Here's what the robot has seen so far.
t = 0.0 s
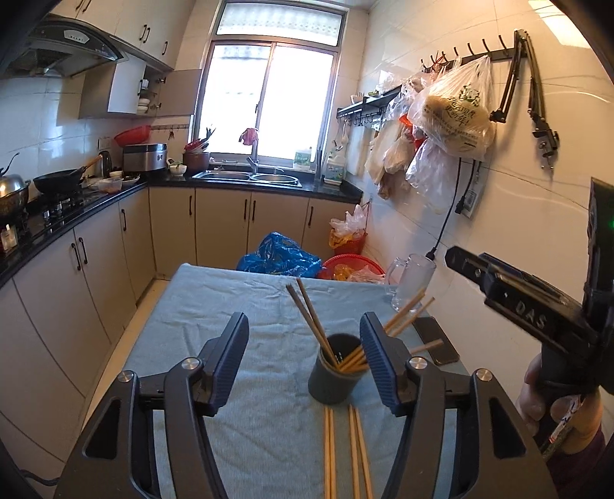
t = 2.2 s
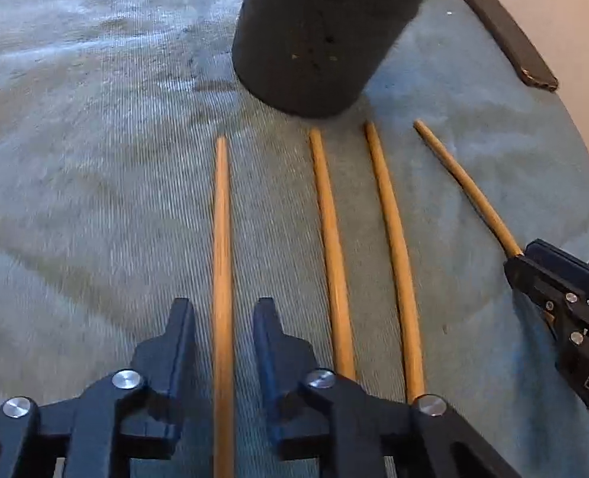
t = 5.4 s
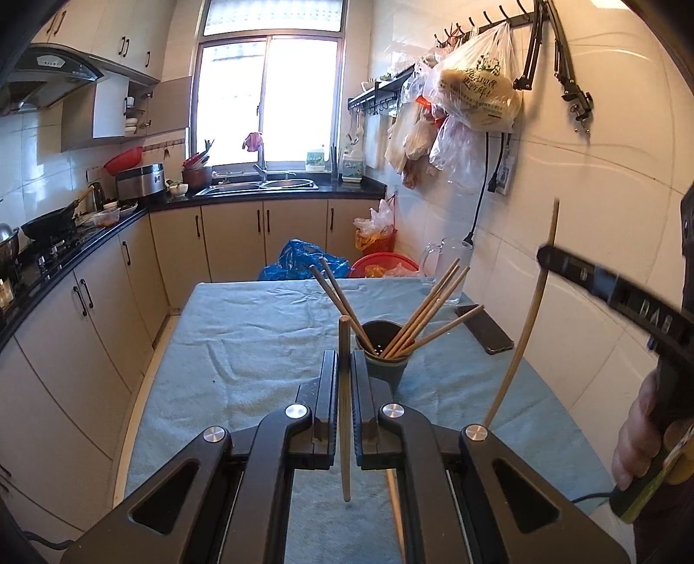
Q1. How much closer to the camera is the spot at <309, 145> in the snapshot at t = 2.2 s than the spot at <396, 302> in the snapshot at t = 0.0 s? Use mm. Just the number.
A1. 438

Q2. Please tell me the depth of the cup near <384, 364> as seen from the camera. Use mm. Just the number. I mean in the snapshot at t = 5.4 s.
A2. 326

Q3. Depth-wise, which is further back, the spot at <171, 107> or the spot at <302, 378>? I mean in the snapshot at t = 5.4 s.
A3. spot at <171, 107>

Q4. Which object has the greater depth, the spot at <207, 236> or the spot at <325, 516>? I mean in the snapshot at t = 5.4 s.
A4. spot at <207, 236>

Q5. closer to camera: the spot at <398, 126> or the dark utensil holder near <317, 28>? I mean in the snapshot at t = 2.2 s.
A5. dark utensil holder near <317, 28>

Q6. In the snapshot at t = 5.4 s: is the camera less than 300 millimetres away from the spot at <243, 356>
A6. No

